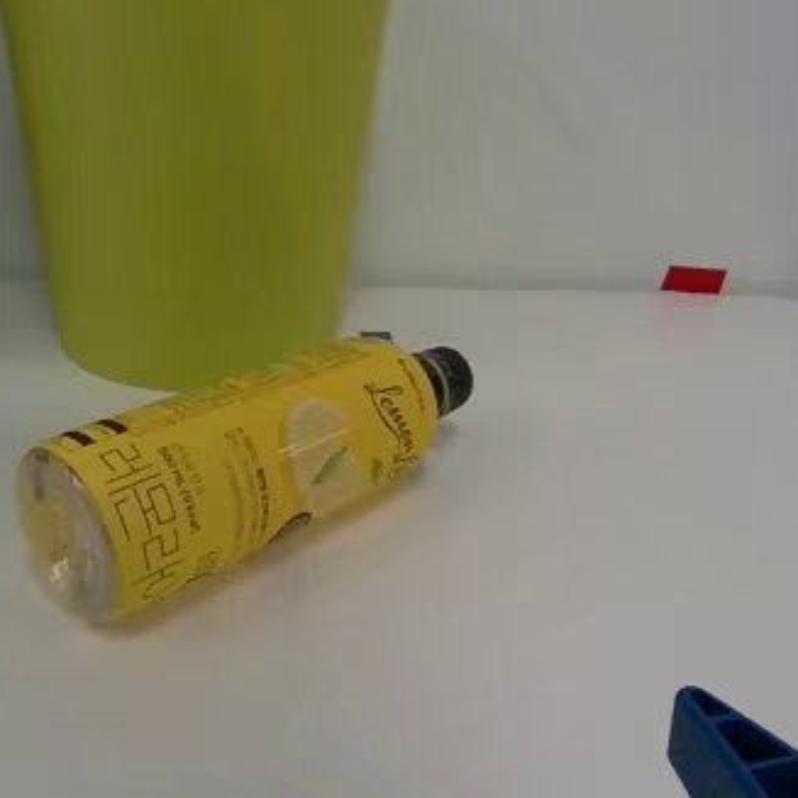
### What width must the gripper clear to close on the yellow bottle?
58 mm

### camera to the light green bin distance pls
414 mm

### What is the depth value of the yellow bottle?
319 mm

